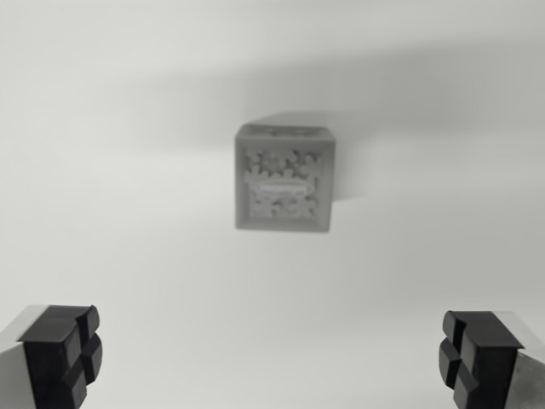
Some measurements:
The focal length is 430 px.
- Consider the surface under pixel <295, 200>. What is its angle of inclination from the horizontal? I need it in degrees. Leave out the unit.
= 1
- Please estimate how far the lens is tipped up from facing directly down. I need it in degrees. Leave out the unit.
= 17
